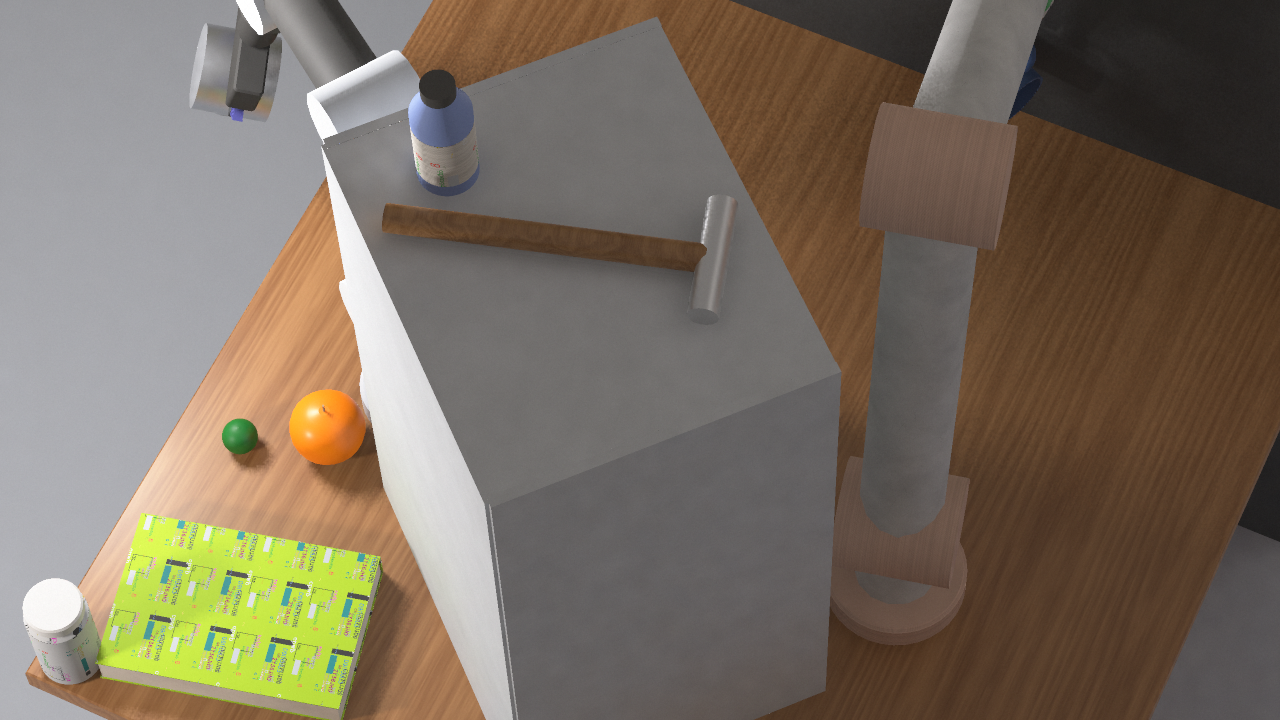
1. Pick the nearer of the jar seen at 61,631 and the bottle seen at 443,135. Answer in a sentence.
For the jar seen at 61,631 versus the bottle seen at 443,135, closer to the camera is the bottle.
2. Quick one: the book seen at 240,617 or the hammer seen at 592,244, which is farther out from the camera? Answer in a sentence.
For the hammer seen at 592,244 versus the book seen at 240,617, the deeper object is the book.
3. Find out if the surface at 833,630 is farther than 4.7 m from the camera
Return a boolean.
False
4. How far apart are the surface at 833,630 and the surface at 1162,208 in real space, point to point? Answer in a sentence.
The real-world distance between the surface at 833,630 and the surface at 1162,208 is approximately 0.59 m.
5. Please tell me whether the surface at 97,644 or the surface at 63,713 is farther from the camera. Answer in a sentence.
Given the surface at 97,644 and the surface at 63,713, the farther one from the lens is the surface at 63,713.
6. What is the true 3D distance from the surface at 1189,281 to the jar seen at 61,631? Answer in a sentence.
The distance of the surface at 1189,281 from the jar seen at 61,631 is about 1.19 m.
7. Find the distance between the surface at 350,448 and the camera. Answer in a sentence.
From the viewpoint of this photo, the surface at 350,448 is 3.69 m away.
